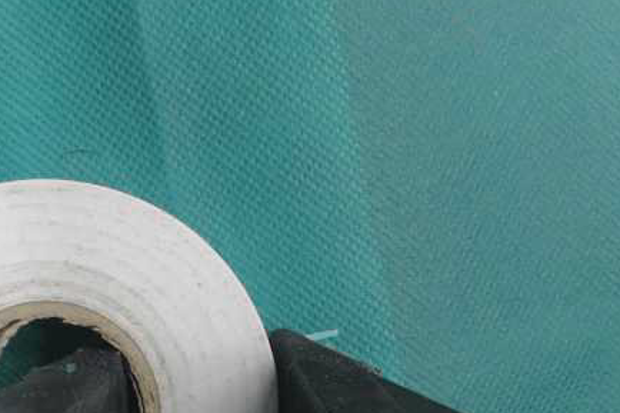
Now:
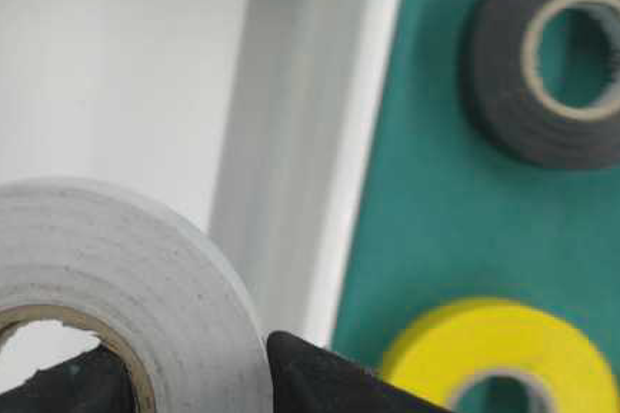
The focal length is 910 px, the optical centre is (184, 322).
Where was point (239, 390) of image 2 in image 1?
moved
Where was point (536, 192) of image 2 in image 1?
out of view
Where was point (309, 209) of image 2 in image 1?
out of view
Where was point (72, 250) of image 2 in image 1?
moved
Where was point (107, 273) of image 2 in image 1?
moved
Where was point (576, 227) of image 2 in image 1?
out of view
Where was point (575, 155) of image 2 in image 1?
out of view
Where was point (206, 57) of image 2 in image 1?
out of view
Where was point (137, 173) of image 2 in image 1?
out of view
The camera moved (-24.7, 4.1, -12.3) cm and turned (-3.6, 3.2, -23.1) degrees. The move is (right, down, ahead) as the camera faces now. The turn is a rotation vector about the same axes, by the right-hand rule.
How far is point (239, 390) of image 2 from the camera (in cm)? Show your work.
Same point in image 1: it moved, so can't triangulate
Depth by eye ≈ 14.5 cm
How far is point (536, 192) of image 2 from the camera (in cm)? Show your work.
Same point in image 1: out of view, so can't triangulate
Depth by eye ≈ 29.5 cm
